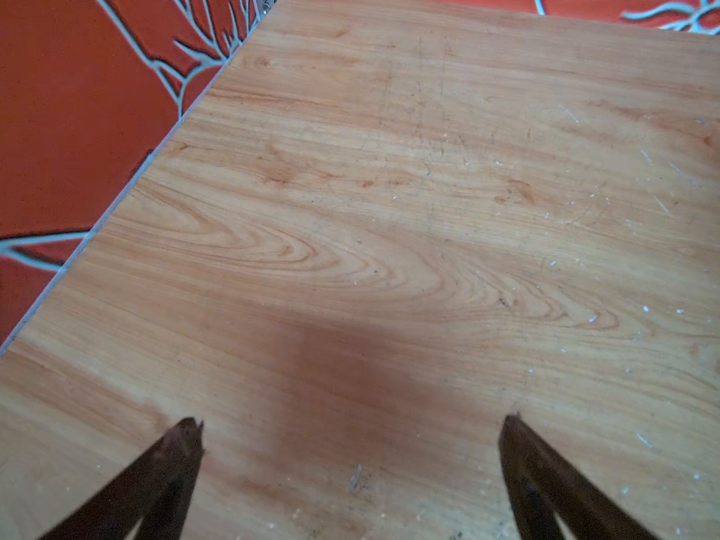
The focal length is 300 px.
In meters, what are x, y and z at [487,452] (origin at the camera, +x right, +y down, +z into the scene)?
(0.062, 0.084, 0.156)

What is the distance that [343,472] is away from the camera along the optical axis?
0.151m

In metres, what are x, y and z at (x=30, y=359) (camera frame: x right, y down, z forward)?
(-0.198, 0.050, 0.172)

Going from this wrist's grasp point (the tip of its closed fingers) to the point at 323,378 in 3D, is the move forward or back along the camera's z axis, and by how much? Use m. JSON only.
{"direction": "forward", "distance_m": 0.075}

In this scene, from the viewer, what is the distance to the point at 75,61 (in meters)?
0.219

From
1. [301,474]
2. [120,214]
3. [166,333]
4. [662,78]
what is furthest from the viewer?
[662,78]

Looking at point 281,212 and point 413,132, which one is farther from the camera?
point 413,132

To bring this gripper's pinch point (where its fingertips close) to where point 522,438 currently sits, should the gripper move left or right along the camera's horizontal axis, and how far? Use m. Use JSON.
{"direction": "right", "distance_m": 0.051}

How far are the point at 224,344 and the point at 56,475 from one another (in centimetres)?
9.7

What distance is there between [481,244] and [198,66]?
0.361 m

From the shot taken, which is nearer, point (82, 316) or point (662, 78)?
point (82, 316)

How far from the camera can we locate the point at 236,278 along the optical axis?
0.196m

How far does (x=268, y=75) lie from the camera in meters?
0.291

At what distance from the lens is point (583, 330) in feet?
0.603

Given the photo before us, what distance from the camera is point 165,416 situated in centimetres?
16.0

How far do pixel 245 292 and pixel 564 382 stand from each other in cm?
19.0

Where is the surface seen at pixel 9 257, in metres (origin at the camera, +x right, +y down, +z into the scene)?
(-0.259, -0.009, 0.208)

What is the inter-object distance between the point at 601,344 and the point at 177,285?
260 millimetres

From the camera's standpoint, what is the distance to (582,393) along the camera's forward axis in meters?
0.169

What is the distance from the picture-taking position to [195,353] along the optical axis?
6.89 inches

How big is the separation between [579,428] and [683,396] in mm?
60

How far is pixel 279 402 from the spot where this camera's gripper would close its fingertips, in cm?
8.1

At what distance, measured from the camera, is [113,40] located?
9.47 inches

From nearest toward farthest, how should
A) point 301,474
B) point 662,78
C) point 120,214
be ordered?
point 301,474, point 120,214, point 662,78

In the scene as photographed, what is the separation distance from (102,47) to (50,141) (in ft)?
0.281

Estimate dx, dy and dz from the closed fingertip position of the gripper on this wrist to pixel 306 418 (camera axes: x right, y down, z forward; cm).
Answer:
(-2.3, 2.5, 6.6)

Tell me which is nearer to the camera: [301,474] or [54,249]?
[301,474]
